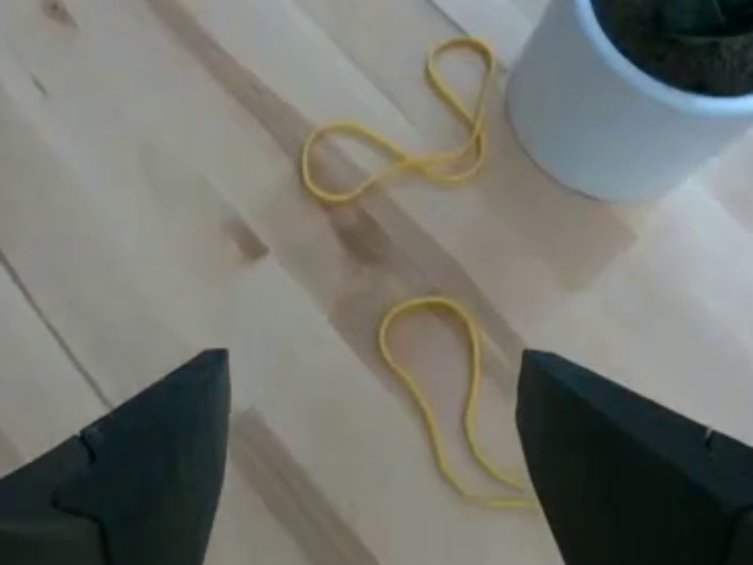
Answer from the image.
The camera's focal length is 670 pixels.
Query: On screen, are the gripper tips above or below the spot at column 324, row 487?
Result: above
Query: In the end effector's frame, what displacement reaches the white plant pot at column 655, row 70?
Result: right by 10.8 cm; up by 4.0 cm; forward by 15.2 cm
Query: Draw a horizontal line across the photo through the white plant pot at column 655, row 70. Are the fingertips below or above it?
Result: below
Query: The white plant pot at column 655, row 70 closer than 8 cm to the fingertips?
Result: no
